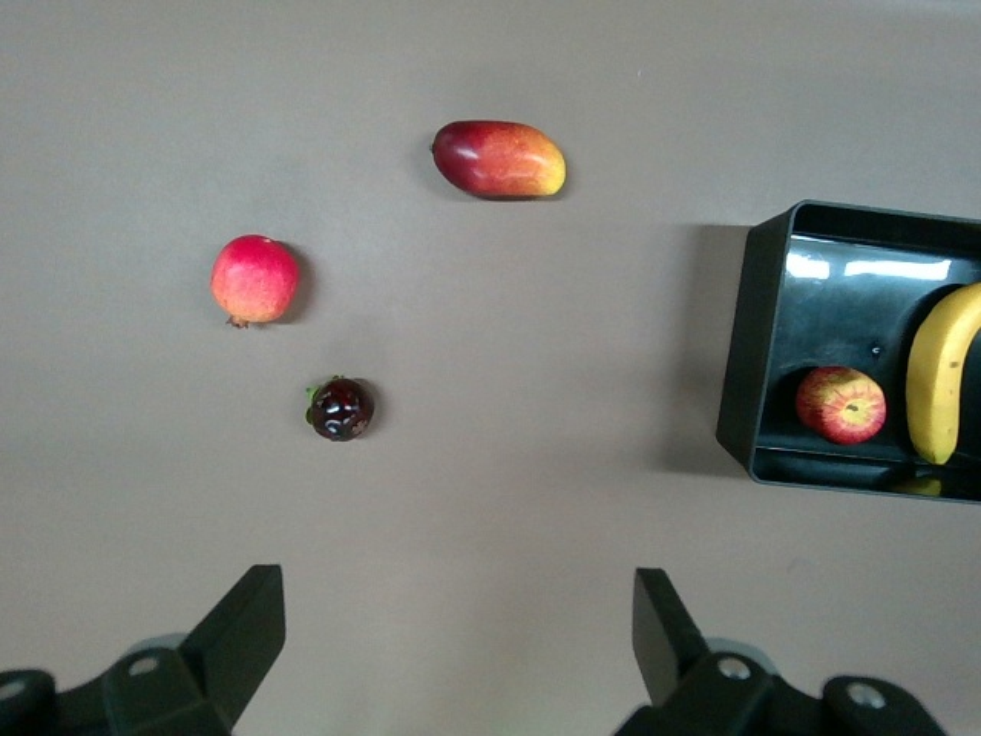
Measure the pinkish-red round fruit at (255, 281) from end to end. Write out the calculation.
Actual size: about 7.5 cm
Opposite edges: (234, 239), (273, 317)
Apparent size = sqrt((273 - 234)^2 + (317 - 239)^2) = 87 px
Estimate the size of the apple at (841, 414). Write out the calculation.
Actual size: about 7.1 cm
Opposite edges: (841, 367), (841, 443)
Apparent size = 443 - 367 = 76 px
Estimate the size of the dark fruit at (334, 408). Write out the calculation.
Actual size: about 6.0 cm
Opposite edges: (308, 408), (373, 408)
Apparent size = 373 - 308 = 65 px
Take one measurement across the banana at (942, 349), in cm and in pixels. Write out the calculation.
Actual size: about 16.5 cm
Opposite edges: (921, 456), (955, 291)
Apparent size = sqrt((955 - 921)^2 + (456 - 291)^2) = 168 px
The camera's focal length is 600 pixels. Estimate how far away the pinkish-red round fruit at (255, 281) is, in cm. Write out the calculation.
Distance from the camera = focal length * actual size / apparent size = 600 * 7.5 / 87 = 51.7 cm
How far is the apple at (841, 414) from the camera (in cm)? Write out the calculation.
Distance from the camera = focal length * actual size / apparent size = 600 * 7.1 / 76 = 56.1 cm
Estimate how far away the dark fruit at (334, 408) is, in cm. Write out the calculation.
Distance from the camera = focal length * actual size / apparent size = 600 * 6.0 / 65 = 55.4 cm
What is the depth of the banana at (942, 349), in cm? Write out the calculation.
Distance from the camera = focal length * actual size / apparent size = 600 * 16.5 / 168 = 58.9 cm
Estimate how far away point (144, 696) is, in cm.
9.5
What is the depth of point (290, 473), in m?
0.611
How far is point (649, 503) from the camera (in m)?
0.620
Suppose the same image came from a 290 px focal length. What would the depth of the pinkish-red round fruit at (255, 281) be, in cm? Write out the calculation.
Distance from the camera = focal length * actual size / apparent size = 290 * 7.5 / 87 = 25.0 cm
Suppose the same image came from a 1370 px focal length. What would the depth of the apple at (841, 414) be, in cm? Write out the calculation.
Distance from the camera = focal length * actual size / apparent size = 1370 * 7.1 / 76 = 128.0 cm
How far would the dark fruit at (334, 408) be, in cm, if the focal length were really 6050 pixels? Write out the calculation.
Distance from the camera = focal length * actual size / apparent size = 6050 * 6.0 / 65 = 558.5 cm
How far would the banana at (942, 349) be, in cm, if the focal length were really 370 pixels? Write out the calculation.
Distance from the camera = focal length * actual size / apparent size = 370 * 16.5 / 168 = 36.3 cm
